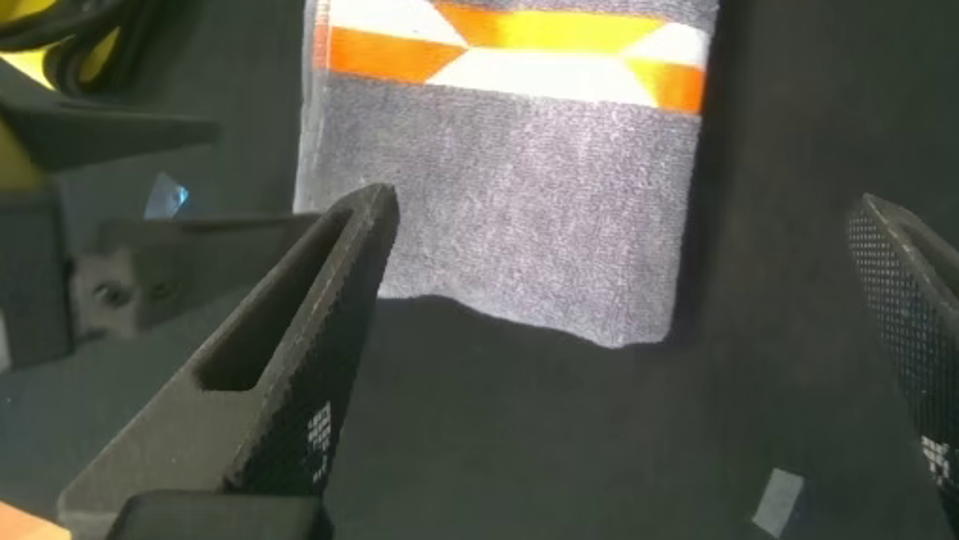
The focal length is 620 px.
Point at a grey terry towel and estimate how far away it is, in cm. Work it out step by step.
Pixel: (512, 12)
Endpoints: (305, 108), (699, 119)
Apparent span = √((699 - 305)² + (119 - 108)²) = 394 px
Real span ≈ 15.3 cm
Depth = focal length × real span / apparent span = 620 × 15.3 / 394 = 24.1 cm
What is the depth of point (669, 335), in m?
0.27
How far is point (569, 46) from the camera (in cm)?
22.9
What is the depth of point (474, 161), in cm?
24.1
